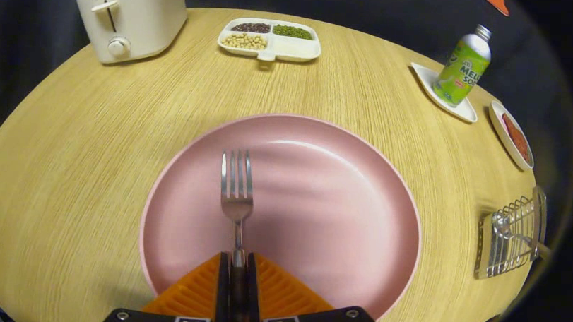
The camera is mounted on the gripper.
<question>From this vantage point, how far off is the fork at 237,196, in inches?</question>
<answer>6.6 inches</answer>
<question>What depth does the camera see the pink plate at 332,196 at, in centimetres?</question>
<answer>19.1 centimetres</answer>
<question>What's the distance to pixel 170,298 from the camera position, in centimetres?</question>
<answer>7.7 centimetres</answer>
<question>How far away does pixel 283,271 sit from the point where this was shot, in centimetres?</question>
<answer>11.5 centimetres</answer>
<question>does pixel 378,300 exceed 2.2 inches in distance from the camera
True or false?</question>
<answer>True</answer>
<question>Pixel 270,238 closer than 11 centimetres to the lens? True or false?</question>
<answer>False</answer>
